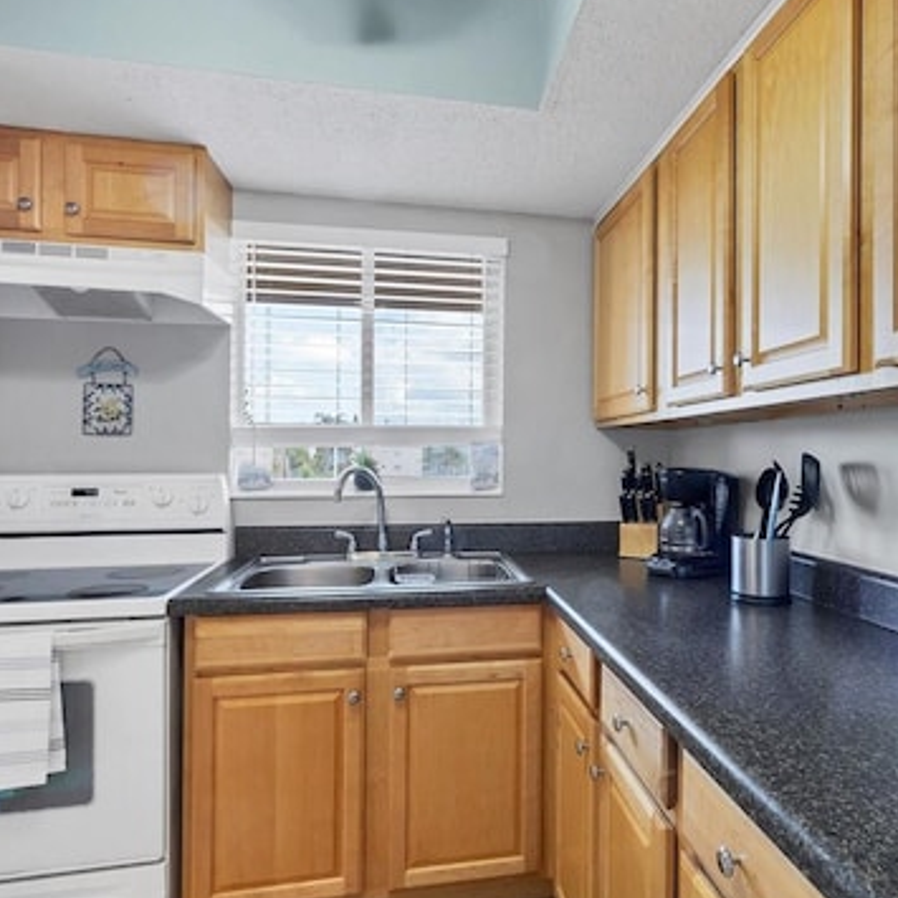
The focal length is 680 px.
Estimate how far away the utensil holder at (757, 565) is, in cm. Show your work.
Endpoints: (760, 537), (760, 603)
True size ~ 16.0 cm
Apparent size = 603 - 537 = 66 px
Distance from the camera = focal length * true size / apparent size = 680 * 16.0 / 66 = 164.8 cm
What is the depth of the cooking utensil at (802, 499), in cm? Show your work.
Endpoints: (812, 453), (785, 536)
True size ~ 21.9 cm
Apparent size = sqrt((812 - 785)**2 + (536 - 453)**2) = 87 px
Distance from the camera = focal length * true size / apparent size = 680 * 21.9 / 87 = 171.2 cm
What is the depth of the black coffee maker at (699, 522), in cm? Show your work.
Endpoints: (693, 467), (693, 578)
True size ~ 33.9 cm
Apparent size = 578 - 467 = 111 px
Distance from the camera = focal length * true size / apparent size = 680 * 33.9 / 111 = 207.7 cm
